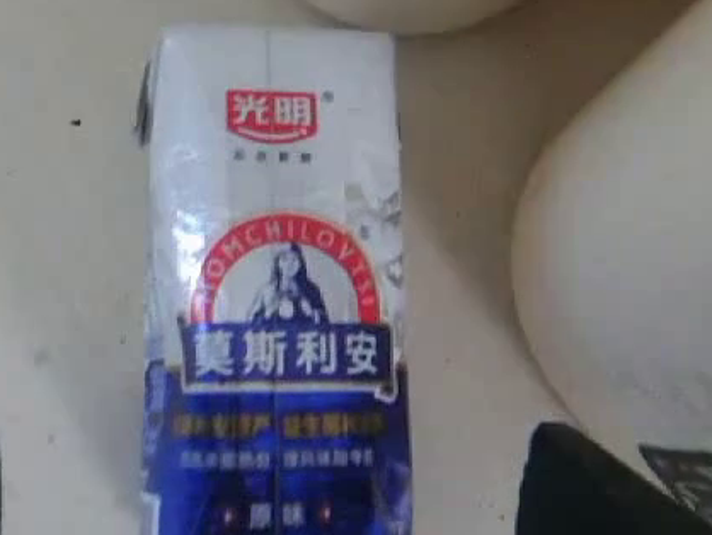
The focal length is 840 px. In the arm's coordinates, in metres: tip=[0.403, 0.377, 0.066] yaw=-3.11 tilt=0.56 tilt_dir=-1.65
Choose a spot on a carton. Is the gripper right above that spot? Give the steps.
Carton: at (276, 324)
Spot straight below the gripper: (261, 469)
Offset right in the picture ≈ 0.003 m
Offset up in the picture ≈ 0.025 m
Picture right, in the arm's axes = (cos(yaw), sin(yaw)) = (cos(-3.11), sin(-3.11)) = (-1.000, -0.032)
Picture up, in the arm's axes = (-sin(yaw), cos(yaw)) = (0.032, -1.000)
Move = offset right * picture right + offset up * picture up = 0.003 * (-1.000, -0.032) + 0.025 * (0.032, -1.000) = (-0.002, -0.025) m
Target = tip + move = (0.403, 0.377) + (-0.002, -0.025) = (0.401, 0.352) m
Length of the move = sqrt((-0.002)^2 + (-0.025)^2) = 0.025 m
Lined up (within 0.02 m)? 0.025 >= 0.02, so no
